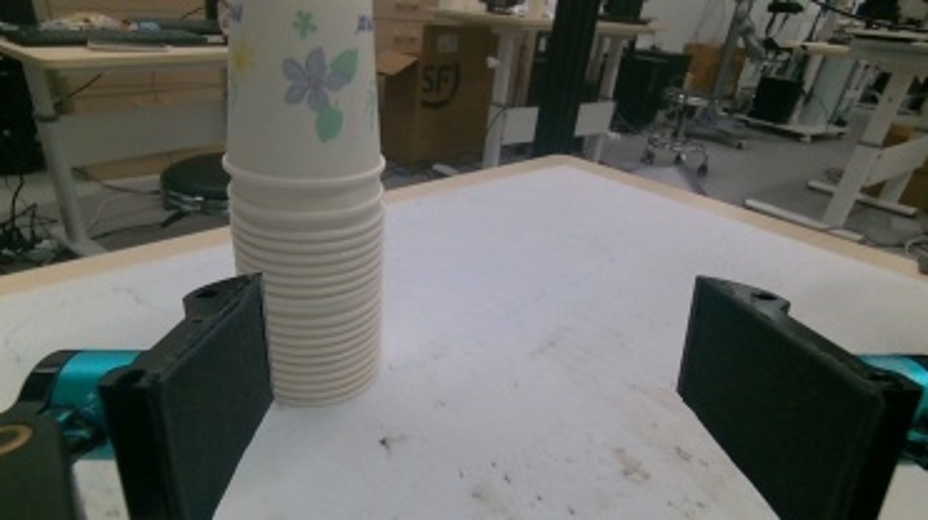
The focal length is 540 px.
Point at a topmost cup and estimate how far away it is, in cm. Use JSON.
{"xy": [303, 118], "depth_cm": 20.8}
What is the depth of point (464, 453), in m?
0.254
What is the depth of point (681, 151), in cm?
319.1
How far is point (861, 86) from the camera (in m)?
4.848
